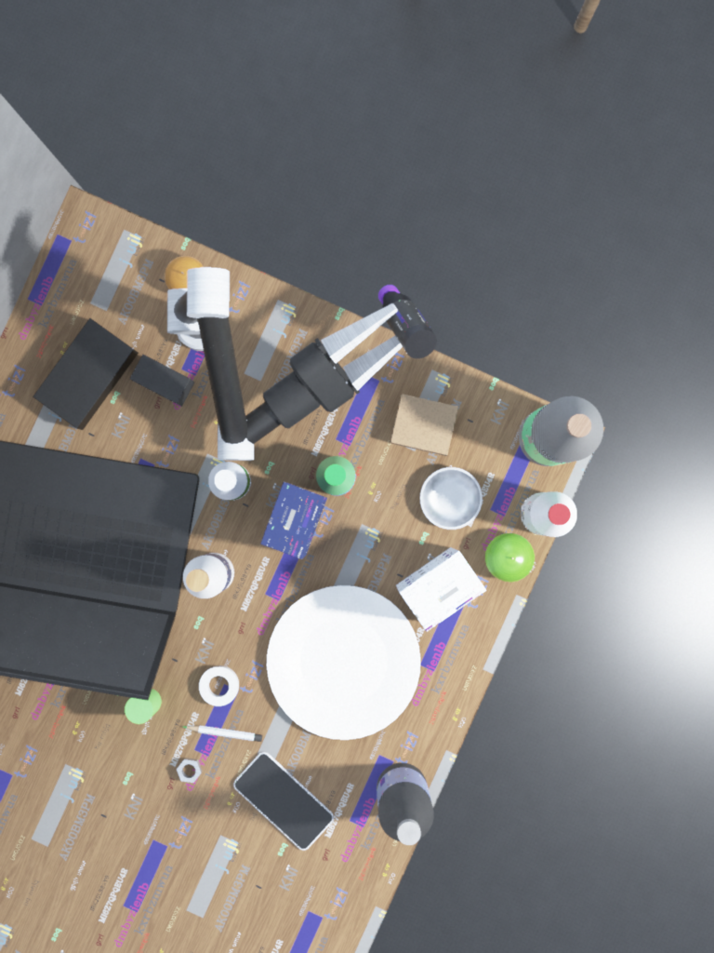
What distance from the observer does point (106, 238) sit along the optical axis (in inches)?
85.73

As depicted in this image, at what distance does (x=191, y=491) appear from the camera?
215.7 cm

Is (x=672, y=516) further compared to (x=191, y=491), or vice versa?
(x=672, y=516)

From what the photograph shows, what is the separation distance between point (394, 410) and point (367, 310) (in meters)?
0.936

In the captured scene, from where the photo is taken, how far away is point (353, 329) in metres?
2.036

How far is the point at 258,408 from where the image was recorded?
6.782 ft

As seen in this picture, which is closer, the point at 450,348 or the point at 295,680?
the point at 295,680

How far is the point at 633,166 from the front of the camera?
10.100 ft

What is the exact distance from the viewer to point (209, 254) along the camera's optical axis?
2.177 meters

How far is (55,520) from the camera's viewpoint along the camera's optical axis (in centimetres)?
215.6

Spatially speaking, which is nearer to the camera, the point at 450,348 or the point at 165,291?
the point at 165,291

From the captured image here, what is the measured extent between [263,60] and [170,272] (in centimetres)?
112.7

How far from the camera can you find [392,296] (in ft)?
6.742

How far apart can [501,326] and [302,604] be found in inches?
44.25

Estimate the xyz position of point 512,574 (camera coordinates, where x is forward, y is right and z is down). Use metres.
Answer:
(2.107, 0.228, 0.143)

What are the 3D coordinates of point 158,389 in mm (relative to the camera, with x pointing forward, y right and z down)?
(2110, -290, -127)

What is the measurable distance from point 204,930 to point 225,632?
0.445 metres
